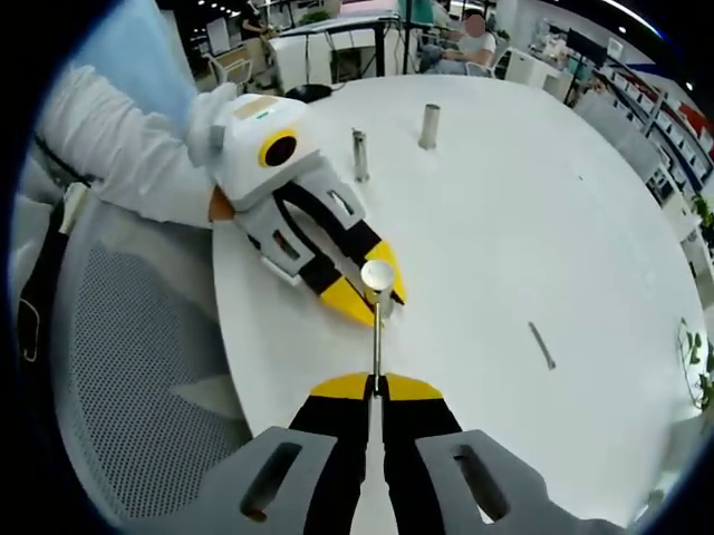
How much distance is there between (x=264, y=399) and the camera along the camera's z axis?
0.16 m

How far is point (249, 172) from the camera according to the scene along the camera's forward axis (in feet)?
0.37

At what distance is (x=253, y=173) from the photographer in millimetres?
116

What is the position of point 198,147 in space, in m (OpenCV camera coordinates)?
(-0.096, -0.069, 0.092)

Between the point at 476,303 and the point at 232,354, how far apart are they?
8.74 inches

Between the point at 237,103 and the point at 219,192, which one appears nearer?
the point at 237,103

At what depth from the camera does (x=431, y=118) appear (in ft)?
0.81

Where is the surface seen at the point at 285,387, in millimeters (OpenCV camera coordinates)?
(-68, 93, 165)

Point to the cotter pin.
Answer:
[377, 347]

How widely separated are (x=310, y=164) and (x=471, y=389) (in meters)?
0.21

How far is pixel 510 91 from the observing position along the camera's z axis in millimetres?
470

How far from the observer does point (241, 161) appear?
0.10 m

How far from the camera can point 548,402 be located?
144 mm

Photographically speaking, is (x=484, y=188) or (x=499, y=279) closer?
(x=499, y=279)

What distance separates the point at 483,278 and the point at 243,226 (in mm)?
206

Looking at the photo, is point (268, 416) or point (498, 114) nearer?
point (268, 416)

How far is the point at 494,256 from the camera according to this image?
0.696 ft

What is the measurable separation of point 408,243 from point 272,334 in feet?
0.49
